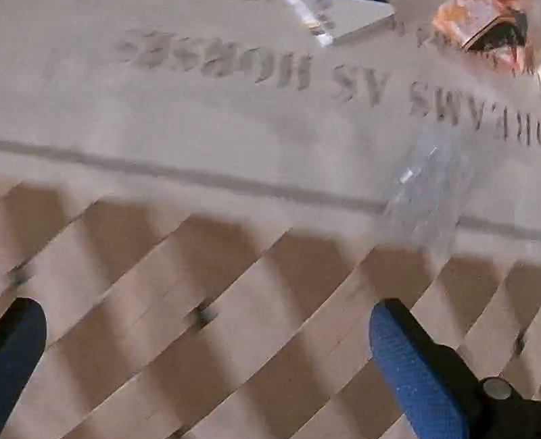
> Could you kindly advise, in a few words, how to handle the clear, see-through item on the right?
Pinch it gently by an edge.
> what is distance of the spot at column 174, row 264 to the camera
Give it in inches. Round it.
10 inches
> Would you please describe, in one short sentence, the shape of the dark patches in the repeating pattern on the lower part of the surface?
They are slanted, four-sided patches, roughly like diamonds.
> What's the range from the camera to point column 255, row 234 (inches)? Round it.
11 inches
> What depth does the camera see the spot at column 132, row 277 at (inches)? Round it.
10 inches
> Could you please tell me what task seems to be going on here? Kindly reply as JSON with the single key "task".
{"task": "picking up small items, perhaps litter, from a surface"}
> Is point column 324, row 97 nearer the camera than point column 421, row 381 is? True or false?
false
